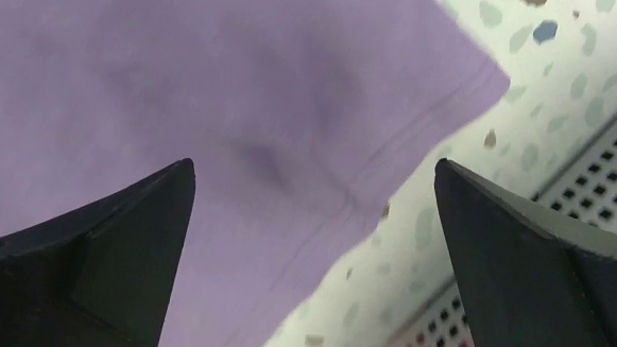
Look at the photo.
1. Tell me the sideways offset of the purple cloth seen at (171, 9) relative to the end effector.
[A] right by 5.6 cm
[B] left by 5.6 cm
B
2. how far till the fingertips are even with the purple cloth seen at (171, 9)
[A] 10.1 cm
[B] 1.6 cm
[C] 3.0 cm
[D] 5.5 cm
D
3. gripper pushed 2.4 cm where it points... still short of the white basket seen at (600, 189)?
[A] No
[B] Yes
B
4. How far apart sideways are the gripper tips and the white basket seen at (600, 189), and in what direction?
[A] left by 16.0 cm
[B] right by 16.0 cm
B
